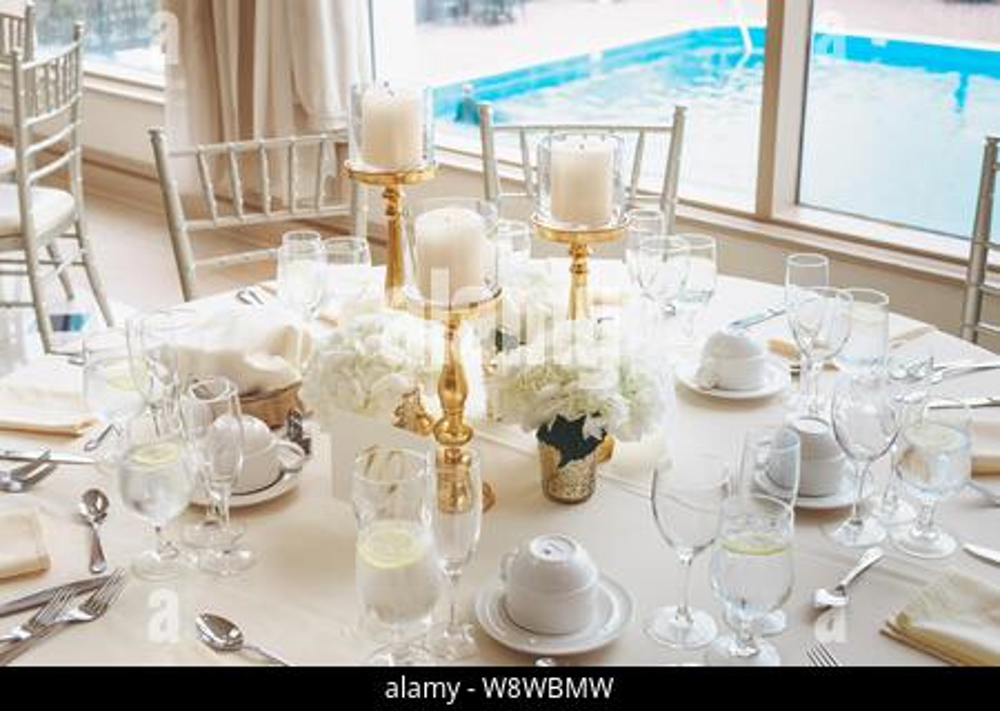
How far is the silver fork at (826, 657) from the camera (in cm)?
115.8
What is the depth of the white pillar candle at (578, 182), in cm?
155.3
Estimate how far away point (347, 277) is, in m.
1.84
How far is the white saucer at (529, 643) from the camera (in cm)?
119.7
